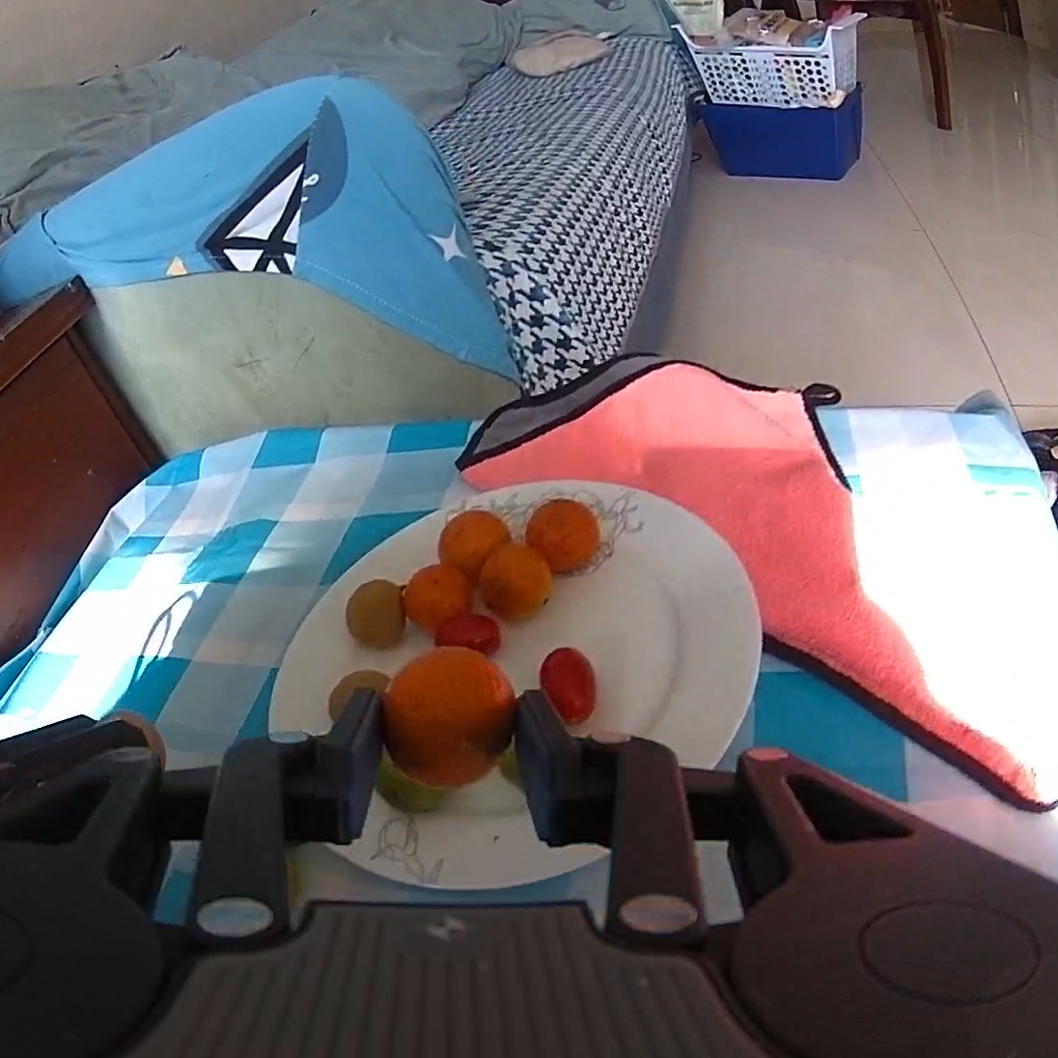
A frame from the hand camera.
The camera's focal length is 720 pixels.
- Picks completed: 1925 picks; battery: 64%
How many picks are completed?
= 1925 picks have been completed.
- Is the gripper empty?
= No, it's holding an orange fruit.
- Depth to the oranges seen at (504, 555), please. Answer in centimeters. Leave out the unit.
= 29.7
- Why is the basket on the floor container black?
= The basket on top of the blue container is white, not black.
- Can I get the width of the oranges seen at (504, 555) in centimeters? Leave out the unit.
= 3.1
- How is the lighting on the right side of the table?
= Very bright, overexposed sunlight.
